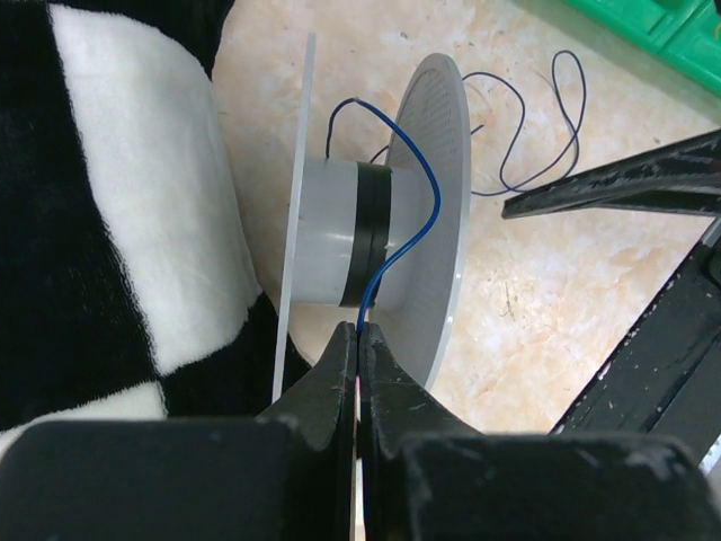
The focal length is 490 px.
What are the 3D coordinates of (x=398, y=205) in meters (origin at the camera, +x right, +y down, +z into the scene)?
(0.018, -0.032, 0.239)

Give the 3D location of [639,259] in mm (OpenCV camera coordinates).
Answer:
(237, -9, 412)

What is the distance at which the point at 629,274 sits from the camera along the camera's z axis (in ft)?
1.34

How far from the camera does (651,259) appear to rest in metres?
0.41

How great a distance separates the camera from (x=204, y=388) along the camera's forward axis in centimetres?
23.0

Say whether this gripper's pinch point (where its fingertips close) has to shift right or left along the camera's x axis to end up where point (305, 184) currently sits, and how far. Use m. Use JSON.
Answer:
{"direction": "left", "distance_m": 0.027}

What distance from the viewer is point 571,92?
409mm

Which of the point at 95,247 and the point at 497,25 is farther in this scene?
the point at 497,25

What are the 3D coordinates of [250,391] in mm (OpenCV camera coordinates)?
(-61, 67, 270)

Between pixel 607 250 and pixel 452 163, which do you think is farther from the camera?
pixel 607 250

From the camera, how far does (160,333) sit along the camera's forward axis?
21.1 centimetres

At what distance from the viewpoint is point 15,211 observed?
18.1 centimetres

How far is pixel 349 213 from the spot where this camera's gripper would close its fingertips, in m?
0.10

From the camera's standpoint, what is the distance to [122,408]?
202 mm

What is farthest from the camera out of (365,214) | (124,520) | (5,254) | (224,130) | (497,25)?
(497,25)

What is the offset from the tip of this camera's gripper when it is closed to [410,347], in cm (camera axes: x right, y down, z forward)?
(2.3, 1.7, 7.8)

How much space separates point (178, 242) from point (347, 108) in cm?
20.8

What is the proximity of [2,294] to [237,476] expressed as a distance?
0.19 m

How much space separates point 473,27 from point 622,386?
32.1cm

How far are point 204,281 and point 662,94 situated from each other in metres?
0.42

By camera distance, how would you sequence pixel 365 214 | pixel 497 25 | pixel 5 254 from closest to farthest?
pixel 5 254 < pixel 365 214 < pixel 497 25

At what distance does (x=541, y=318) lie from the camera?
1.303 feet

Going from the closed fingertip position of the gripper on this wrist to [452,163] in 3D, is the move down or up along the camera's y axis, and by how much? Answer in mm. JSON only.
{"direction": "up", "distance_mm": 62}

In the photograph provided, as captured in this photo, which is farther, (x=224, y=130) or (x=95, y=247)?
(x=224, y=130)

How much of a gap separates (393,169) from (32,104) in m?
0.16

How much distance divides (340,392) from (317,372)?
0.01 m

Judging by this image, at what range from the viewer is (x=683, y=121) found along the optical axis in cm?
42.3
